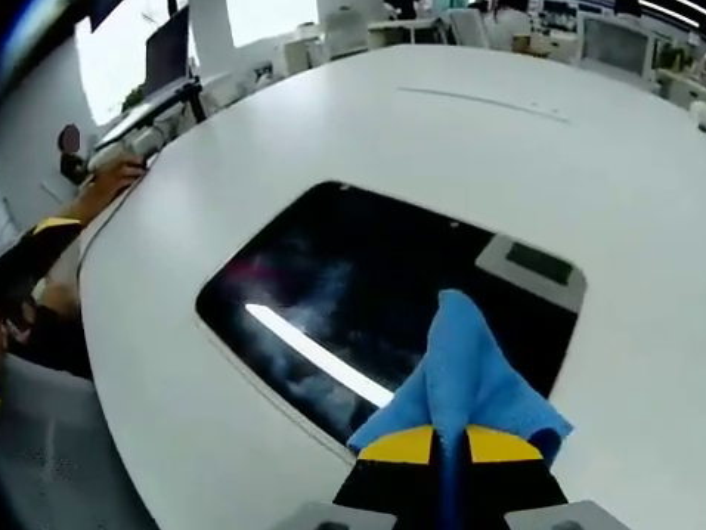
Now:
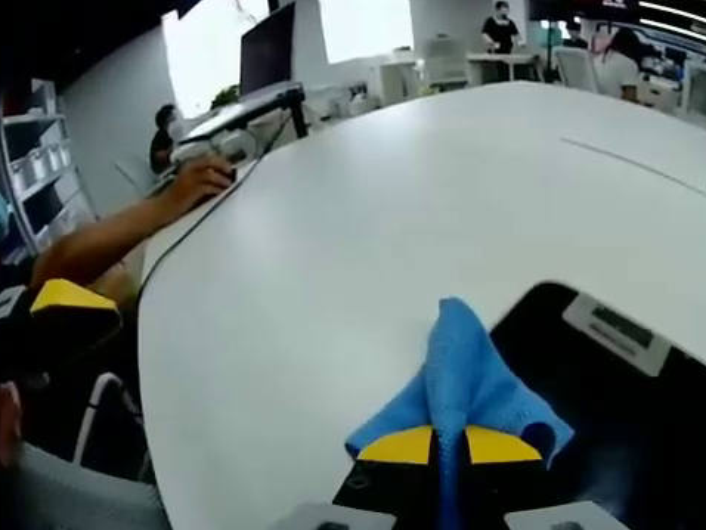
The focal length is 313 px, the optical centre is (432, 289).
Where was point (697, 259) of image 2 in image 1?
[482, 152]
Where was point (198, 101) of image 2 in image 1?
[110, 106]
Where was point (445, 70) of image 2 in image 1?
[346, 41]
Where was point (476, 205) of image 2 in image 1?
[301, 148]
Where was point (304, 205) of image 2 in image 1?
[191, 175]
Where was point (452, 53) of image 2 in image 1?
[354, 25]
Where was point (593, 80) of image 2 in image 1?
[484, 36]
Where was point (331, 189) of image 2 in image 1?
[210, 160]
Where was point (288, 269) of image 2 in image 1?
[176, 216]
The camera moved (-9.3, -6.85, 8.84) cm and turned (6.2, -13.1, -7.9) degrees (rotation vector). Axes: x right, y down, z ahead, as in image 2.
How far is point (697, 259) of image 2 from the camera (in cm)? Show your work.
In image 1: (482, 152)
Lens distortion: too large to triangulate
Depth by eye ~ 19.4 cm
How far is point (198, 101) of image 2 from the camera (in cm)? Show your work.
In image 1: (110, 106)
Lens distortion: too large to triangulate
Depth by eye ~ 265.7 cm
